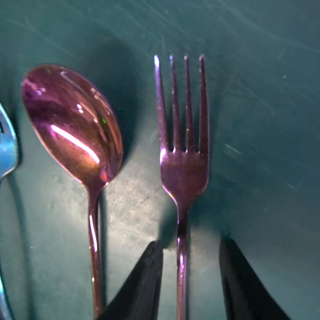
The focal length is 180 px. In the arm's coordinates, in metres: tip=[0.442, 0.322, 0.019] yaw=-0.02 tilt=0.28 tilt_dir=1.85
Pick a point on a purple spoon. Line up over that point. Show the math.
Purple spoon: at (73, 122)
Going straight down, the gripper lands at: (187, 256)
Error right in the image ~ -0.045 m
Error up in the image ~ 0.067 m
Image right, in the arm's axes = (cos(yaw), sin(yaw)) = (cos(-0.02), sin(-0.02)) = (1.000, -0.020)
Image up, in the arm's axes = (-sin(yaw), cos(yaw)) = (0.020, 1.000)
Move = error right * image right + error up * image up = -0.045 * (1.000, -0.020) + 0.067 * (0.020, 1.000) = (-0.044, 0.068) m
Goal = tip + move = (0.442, 0.322) + (-0.044, 0.068) = (0.398, 0.390) m
Distance to move = sqrt((-0.044)**2 + 0.068**2) = 0.081 m
Lined up before moving (within 0.02 m)? 0.081 >= 0.02, so no
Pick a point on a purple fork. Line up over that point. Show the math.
Purple fork: at (183, 166)
Going straight down, the gripper lands at: (187, 256)
Error right in the image ~ -0.002 m
Error up in the image ~ 0.048 m
Image right, in the arm's axes = (cos(yaw), sin(yaw)) = (cos(-0.02), sin(-0.02)) = (1.000, -0.020)
Image up, in the arm's axes = (-sin(yaw), cos(yaw)) = (0.020, 1.000)
Move = error right * image right + error up * image up = -0.002 * (1.000, -0.020) + 0.048 * (0.020, 1.000) = (-0.001, 0.048) m
Goal = tip + move = (0.442, 0.322) + (-0.001, 0.048) = (0.441, 0.370) m
Distance to move = sqrt((-0.001)**2 + 0.048**2) = 0.048 m
Lined up before moving (within 0.02 m)? 0.048 >= 0.02, so no
